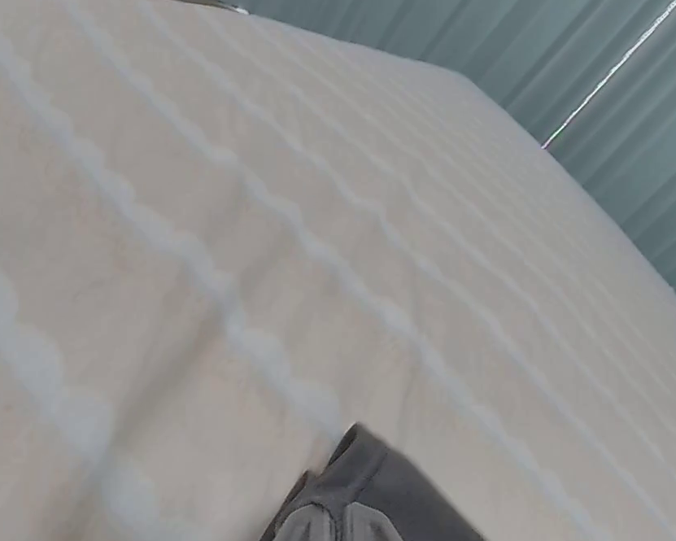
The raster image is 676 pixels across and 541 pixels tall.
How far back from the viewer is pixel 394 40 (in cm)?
159.1

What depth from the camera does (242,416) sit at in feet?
0.478

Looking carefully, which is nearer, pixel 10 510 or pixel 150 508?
pixel 10 510

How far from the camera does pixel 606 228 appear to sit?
918 millimetres

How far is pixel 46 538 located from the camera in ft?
0.281

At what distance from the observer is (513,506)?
0.186 meters

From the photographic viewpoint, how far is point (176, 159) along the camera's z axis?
22.6cm

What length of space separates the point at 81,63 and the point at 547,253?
48.4cm

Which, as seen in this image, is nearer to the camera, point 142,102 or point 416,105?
point 142,102

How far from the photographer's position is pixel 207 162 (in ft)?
0.782

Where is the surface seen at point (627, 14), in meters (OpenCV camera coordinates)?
(0.944, -0.860, 1.108)

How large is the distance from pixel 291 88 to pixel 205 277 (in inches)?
10.40

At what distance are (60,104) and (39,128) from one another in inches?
1.13

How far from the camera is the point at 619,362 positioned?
1.279 feet

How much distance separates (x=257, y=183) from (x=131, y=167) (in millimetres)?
74

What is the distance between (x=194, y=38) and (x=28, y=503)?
380 mm

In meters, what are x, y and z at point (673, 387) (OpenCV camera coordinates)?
(0.450, 0.150, 0.458)

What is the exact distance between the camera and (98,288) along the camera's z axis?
146 millimetres

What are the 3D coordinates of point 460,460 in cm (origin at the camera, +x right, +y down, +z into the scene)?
(5.9, 9.2, 18.9)

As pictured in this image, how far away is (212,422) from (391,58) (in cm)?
77.7

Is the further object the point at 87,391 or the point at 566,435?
the point at 566,435

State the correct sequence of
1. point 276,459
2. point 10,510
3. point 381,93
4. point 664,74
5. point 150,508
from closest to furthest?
point 10,510
point 150,508
point 276,459
point 381,93
point 664,74

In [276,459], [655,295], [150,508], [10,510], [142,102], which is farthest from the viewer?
[655,295]
